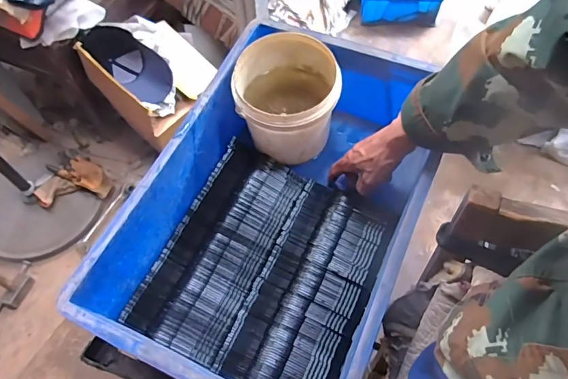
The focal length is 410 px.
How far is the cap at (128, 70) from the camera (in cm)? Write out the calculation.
Opposite edges: (91, 28), (169, 95)
Real size ≈ 33.0 cm
Apparent size = √((169 - 91)² + (95 - 28)²) = 103 px
Distance = focal length · real size / apparent size = 410 · 33.0 / 103 = 131.4 cm
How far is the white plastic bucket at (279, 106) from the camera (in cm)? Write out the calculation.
Opposite edges: (286, 31), (286, 164)
Real size ≈ 21.0 cm
Apparent size = 164 - 31 = 133 px
Distance = focal length · real size / apparent size = 410 · 21.0 / 133 = 64.7 cm
